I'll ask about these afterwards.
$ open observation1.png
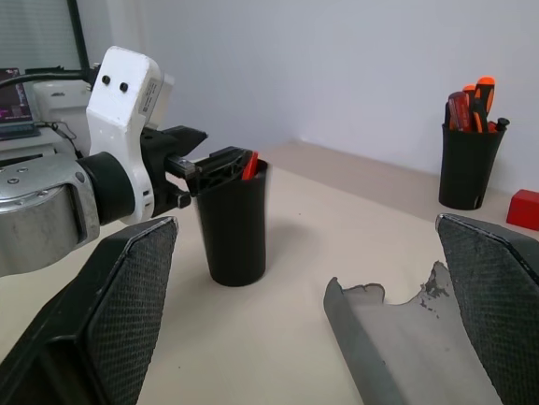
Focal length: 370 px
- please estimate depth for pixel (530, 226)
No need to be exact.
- 467mm
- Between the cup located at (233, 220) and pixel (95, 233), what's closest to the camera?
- Pixel (95, 233)
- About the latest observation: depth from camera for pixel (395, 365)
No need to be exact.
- 264mm
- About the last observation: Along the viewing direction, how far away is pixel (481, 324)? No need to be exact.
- 79mm
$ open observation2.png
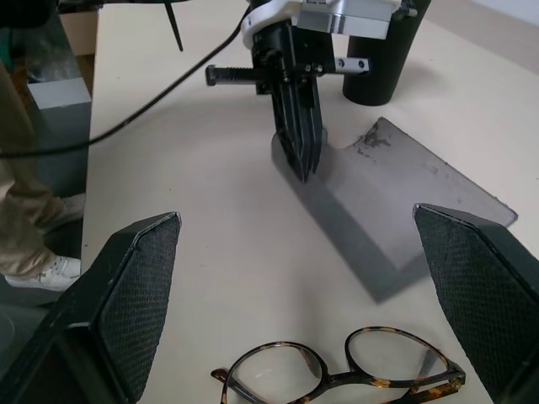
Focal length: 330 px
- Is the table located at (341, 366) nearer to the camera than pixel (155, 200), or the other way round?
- The table located at (341, 366)
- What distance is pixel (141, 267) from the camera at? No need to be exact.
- 71mm
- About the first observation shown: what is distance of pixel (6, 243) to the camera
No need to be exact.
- 185mm
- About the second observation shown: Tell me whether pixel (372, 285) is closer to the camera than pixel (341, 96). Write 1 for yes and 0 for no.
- 1
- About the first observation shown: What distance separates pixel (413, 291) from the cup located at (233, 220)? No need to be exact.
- 180mm
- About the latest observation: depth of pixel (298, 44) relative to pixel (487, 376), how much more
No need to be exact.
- 149mm
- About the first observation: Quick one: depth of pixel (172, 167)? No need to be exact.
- 263mm
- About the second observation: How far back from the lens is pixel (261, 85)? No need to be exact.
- 250mm
